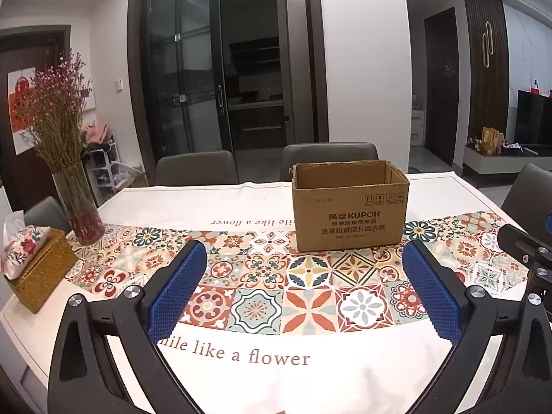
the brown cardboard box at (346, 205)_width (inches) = 8.8
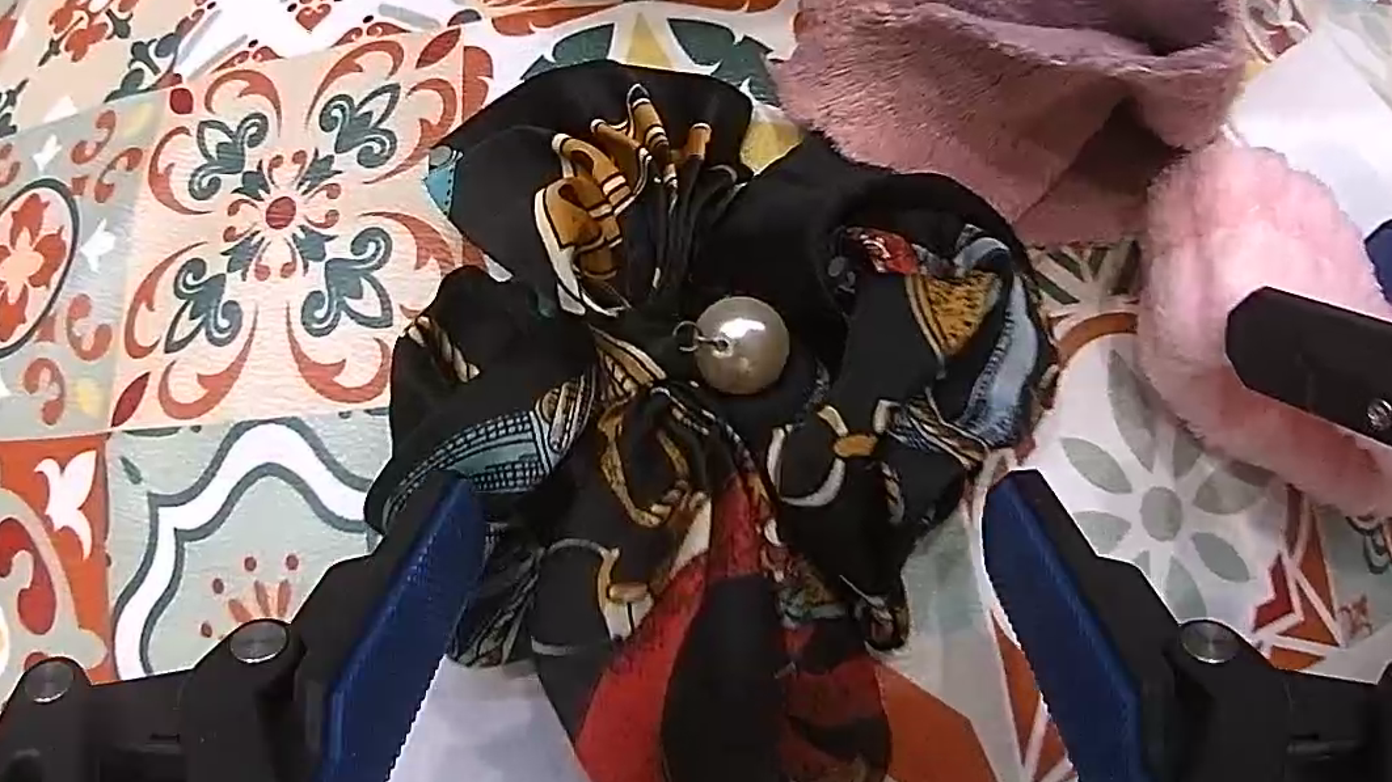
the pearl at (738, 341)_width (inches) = 0.6
